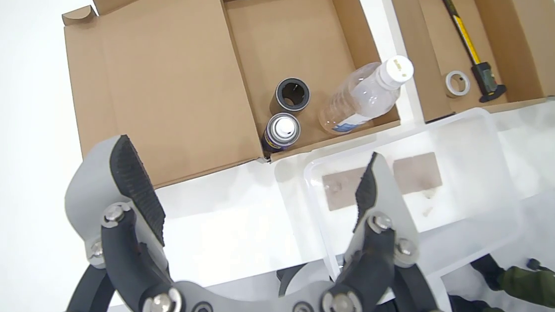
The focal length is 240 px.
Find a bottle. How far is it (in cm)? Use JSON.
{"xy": [369, 93], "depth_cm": 26.7}
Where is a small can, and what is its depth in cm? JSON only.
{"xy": [281, 133], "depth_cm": 30.2}
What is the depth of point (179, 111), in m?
0.351
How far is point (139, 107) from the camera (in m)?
0.361
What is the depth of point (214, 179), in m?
0.390
